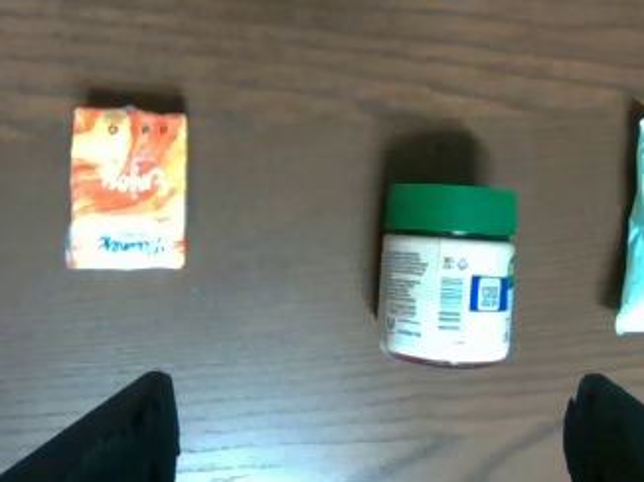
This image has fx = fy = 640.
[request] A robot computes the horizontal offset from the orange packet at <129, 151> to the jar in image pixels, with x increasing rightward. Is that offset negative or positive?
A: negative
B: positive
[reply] B
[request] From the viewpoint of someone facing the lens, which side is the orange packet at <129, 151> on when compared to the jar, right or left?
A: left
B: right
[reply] B
